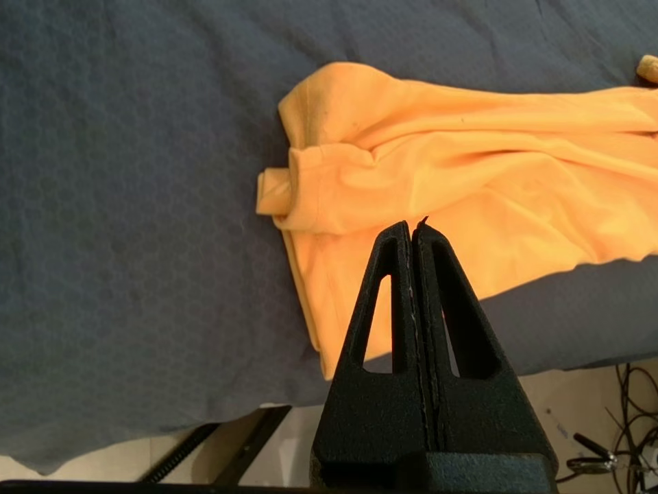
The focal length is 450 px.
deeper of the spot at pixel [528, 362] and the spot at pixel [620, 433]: The spot at pixel [620, 433].
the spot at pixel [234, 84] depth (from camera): 236 mm.
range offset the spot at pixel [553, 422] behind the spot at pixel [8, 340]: 776 mm.
